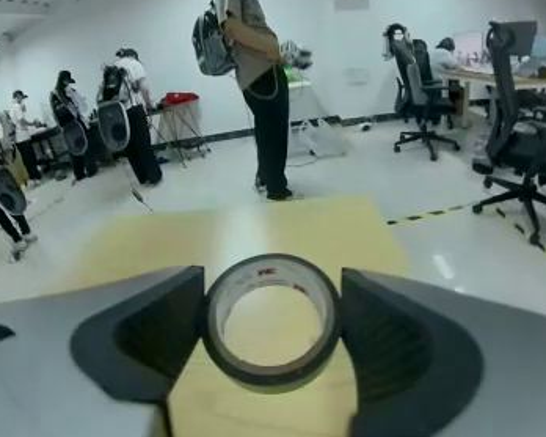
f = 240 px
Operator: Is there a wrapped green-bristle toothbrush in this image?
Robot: No
Operator: How far apart are point (115, 162) and point (484, 146) in real space, point to point?
Robot: 4.53 m
Operator: Can you tell how far point (251, 186) is from the camera?
Robot: 2.12 m
Operator: Tell me the distance from the viewpoint to the person at pixel (264, 69).
Robot: 1.15 m
